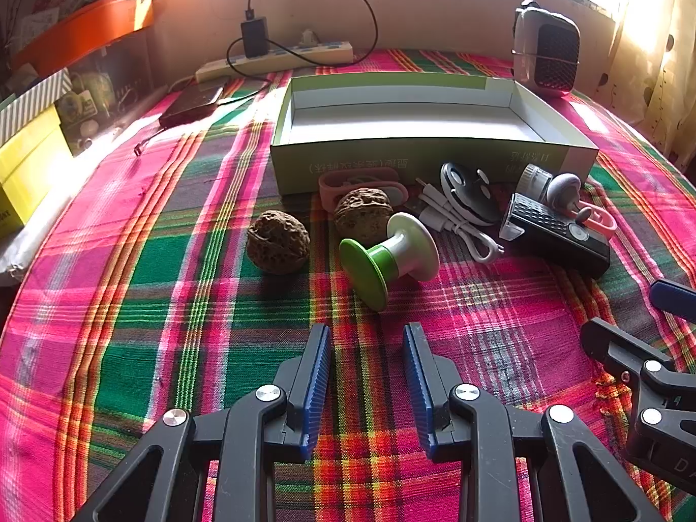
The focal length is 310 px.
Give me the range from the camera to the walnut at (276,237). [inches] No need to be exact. 5in
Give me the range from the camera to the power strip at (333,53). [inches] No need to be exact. 16in
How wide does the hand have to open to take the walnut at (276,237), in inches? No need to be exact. 1in
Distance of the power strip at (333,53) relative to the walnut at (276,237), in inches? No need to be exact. 16in
